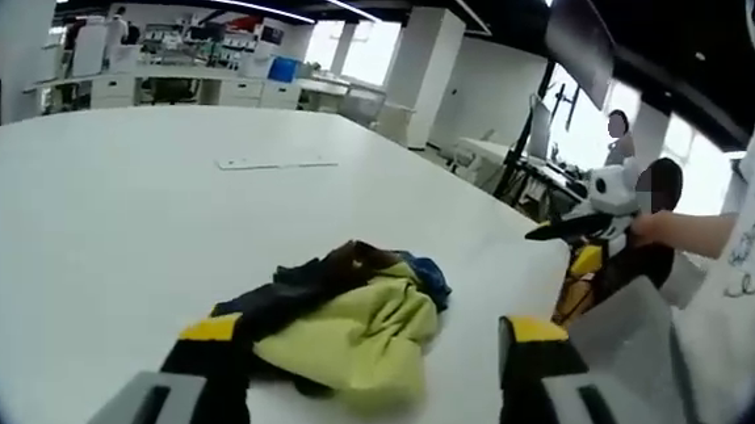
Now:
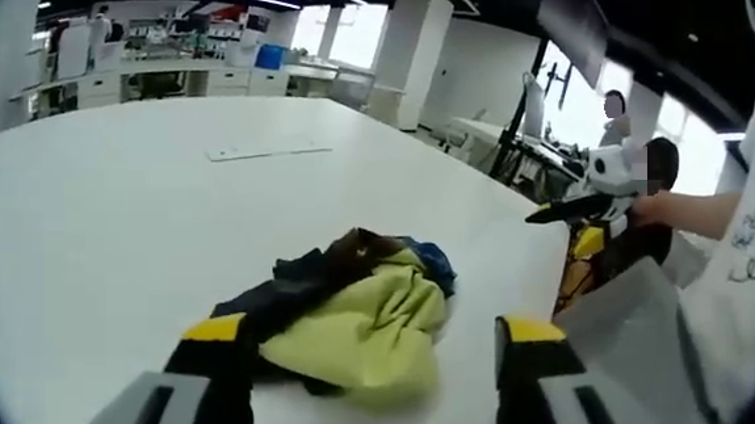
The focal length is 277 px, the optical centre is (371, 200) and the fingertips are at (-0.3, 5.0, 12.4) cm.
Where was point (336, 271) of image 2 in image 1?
[333, 279]
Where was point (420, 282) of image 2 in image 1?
[413, 295]
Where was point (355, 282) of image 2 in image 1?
[349, 291]
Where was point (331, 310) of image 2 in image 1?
[325, 315]
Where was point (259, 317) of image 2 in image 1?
[257, 316]
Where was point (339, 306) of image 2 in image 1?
[333, 312]
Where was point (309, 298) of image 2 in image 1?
[305, 302]
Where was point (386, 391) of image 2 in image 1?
[375, 395]
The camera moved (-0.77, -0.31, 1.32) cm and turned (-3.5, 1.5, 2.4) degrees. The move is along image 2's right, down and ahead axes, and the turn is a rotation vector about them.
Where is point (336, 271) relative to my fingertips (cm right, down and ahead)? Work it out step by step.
In image 1: (333, 279)
Lens distortion: small
Without the rotation = (333, 279) rotated by (3.5, -1.5, -2.4) degrees = (329, 263)
Disparity in y = 263 - 271 = -8 px, too small to triangulate
Estimated depth ≈ 21.3 cm
Right of the camera = (x - centre x) × depth / focal length = (336 - 371) × 21.3 / 277 = -2.7 cm
Down from the camera = (y - centre y) × depth / focal length = (271 - 200) × 21.3 / 277 = 5.5 cm
From the fingertips = (right, down, depth) - fingertips = (-2.7, 5.5, 21.3) - (-0.3, 5.0, 12.4) = (-2.4, 0.5, 8.9) cm
Between the fingers? no
